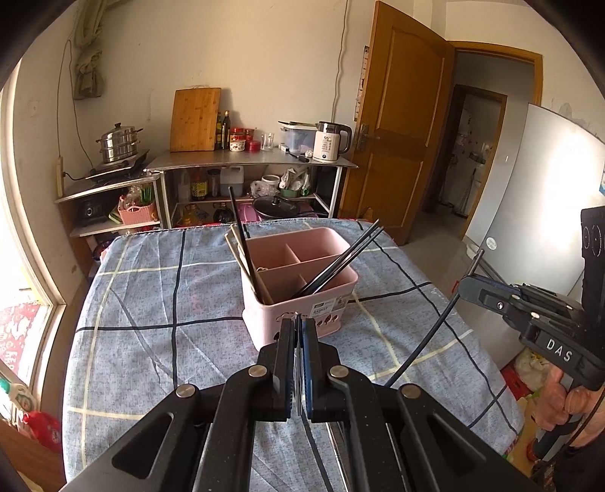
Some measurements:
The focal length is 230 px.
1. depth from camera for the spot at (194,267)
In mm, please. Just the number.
446
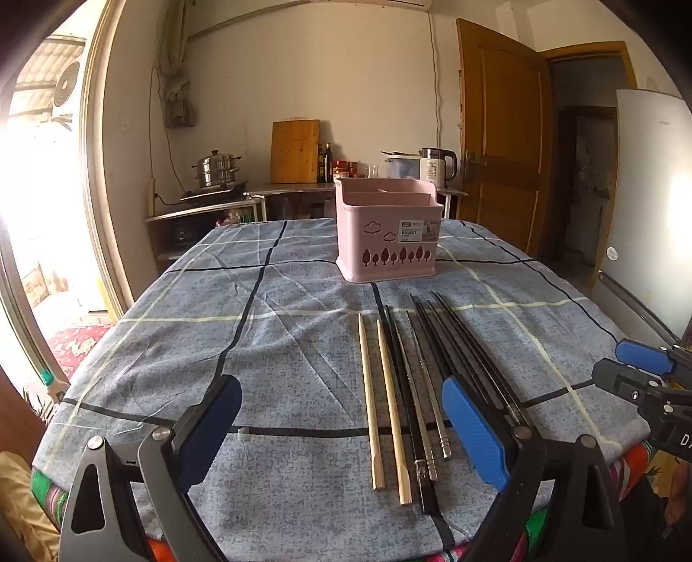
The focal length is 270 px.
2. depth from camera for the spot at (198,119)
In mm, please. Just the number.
1306
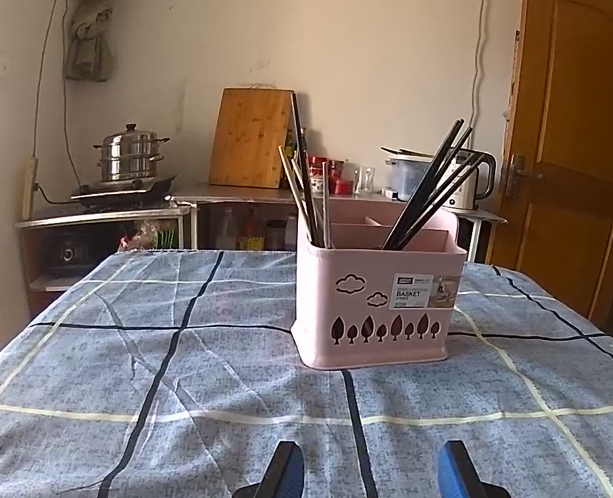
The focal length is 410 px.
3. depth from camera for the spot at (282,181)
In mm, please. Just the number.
1715
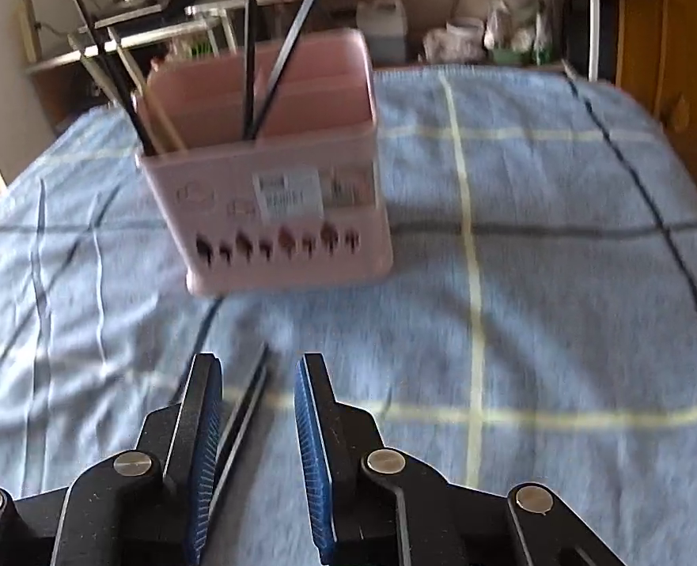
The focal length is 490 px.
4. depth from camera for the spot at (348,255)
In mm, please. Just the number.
320
